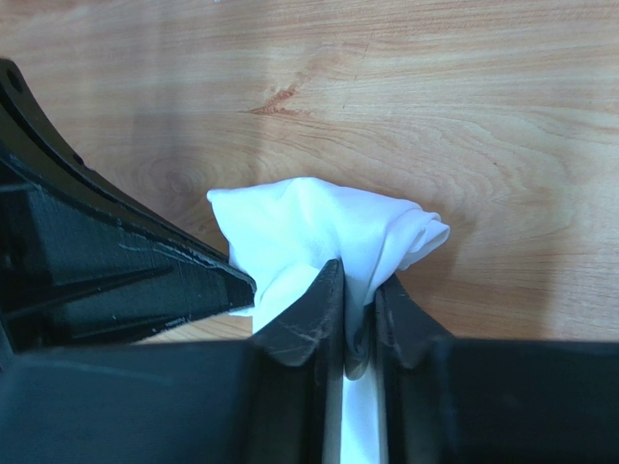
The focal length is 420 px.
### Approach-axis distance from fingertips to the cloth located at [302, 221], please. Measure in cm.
1.5

